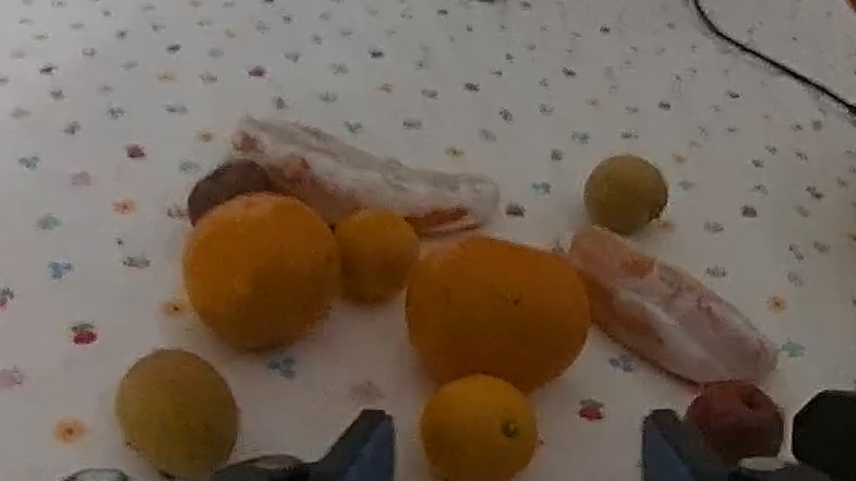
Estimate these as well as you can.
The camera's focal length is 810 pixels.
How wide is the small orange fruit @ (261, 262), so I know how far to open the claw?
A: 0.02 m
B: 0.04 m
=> B
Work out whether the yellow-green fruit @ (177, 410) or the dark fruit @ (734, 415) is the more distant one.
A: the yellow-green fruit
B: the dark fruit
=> B
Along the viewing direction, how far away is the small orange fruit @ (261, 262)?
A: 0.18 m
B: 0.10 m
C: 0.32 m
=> A
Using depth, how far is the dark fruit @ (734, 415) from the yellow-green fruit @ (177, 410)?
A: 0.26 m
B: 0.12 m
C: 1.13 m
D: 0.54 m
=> B
